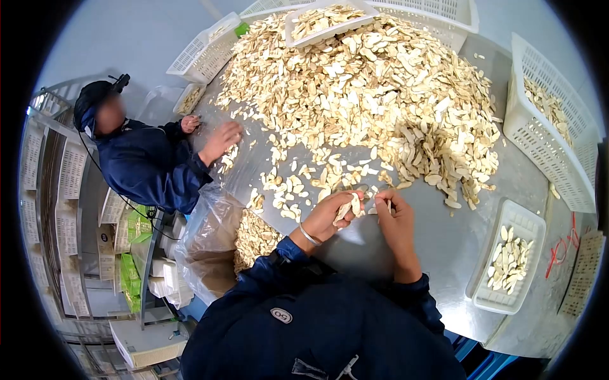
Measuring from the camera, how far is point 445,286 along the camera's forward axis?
0.331m

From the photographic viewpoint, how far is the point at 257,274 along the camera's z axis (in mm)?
358

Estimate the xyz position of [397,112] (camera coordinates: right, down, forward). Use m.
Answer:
(0.195, -0.180, 0.408)

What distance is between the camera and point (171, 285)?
1207 millimetres

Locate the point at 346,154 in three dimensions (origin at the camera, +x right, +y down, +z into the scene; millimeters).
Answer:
(79, -84, 487)

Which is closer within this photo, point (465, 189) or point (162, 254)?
point (465, 189)

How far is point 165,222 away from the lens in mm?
1531

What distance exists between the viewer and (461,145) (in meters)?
0.341

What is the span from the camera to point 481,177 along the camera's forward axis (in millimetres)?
348

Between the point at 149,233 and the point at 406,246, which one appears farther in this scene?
the point at 149,233

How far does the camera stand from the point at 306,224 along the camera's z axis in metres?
0.367

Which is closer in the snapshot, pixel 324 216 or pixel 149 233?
pixel 324 216

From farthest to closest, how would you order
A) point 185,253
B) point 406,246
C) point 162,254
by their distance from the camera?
point 162,254, point 185,253, point 406,246

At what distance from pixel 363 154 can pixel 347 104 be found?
131 millimetres

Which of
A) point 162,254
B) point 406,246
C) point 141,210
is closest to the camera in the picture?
point 406,246

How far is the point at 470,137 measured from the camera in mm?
345

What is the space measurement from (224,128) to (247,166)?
17.8 centimetres

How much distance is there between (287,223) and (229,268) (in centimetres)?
66.0

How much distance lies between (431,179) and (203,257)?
1005mm

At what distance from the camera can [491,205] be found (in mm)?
332

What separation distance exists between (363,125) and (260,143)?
323 millimetres

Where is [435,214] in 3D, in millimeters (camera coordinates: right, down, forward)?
(276, 62, 382)

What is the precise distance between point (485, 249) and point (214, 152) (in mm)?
859
